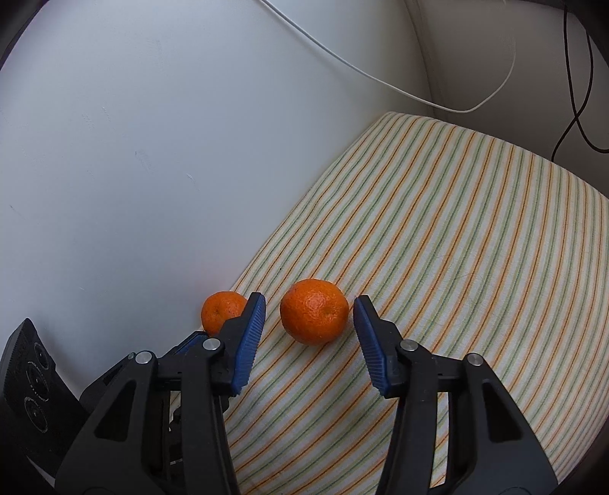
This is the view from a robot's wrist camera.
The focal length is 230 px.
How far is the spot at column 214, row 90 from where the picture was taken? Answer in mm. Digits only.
108
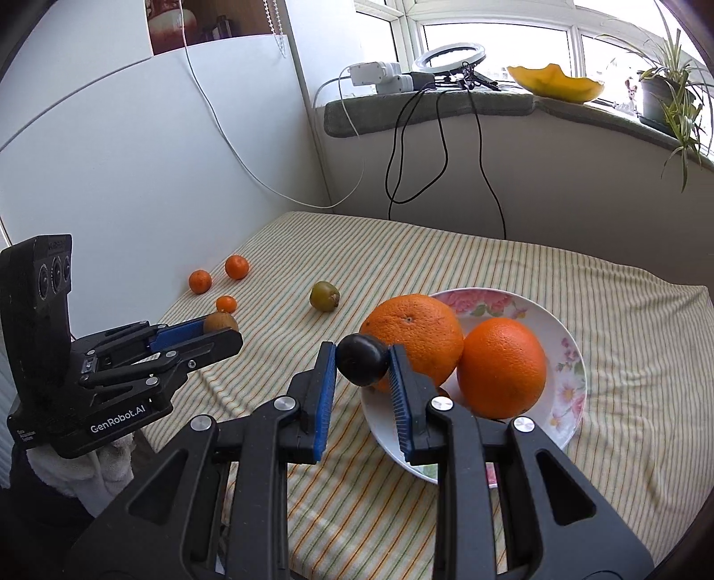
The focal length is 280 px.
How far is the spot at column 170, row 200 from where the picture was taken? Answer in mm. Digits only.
341
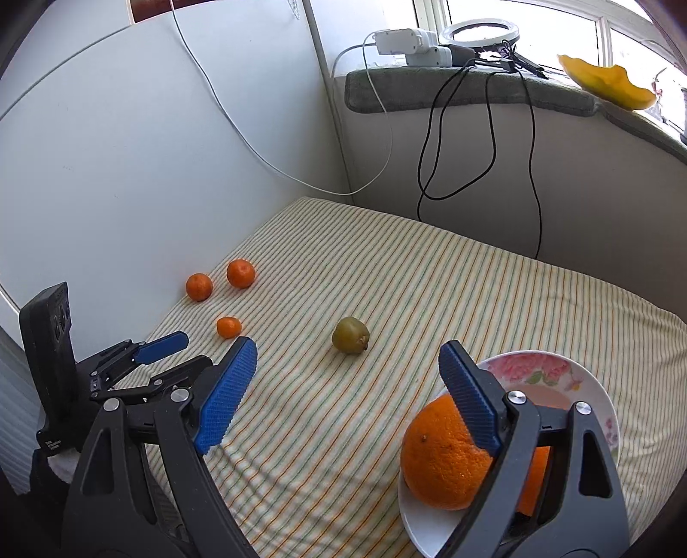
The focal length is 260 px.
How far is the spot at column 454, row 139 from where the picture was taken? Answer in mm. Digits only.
346
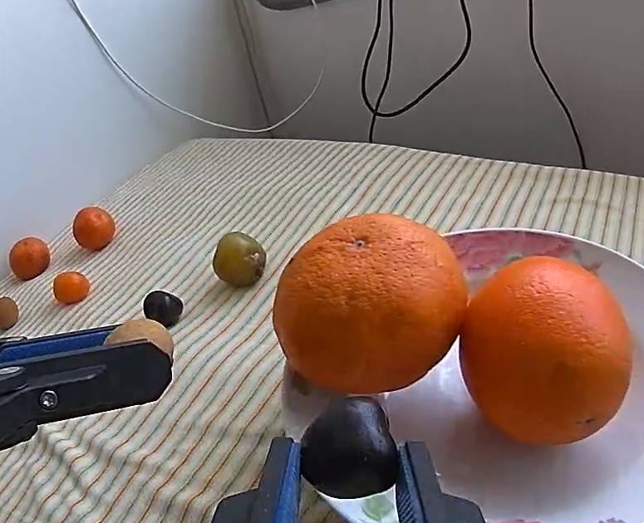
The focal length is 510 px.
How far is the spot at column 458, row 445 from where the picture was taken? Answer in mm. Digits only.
186
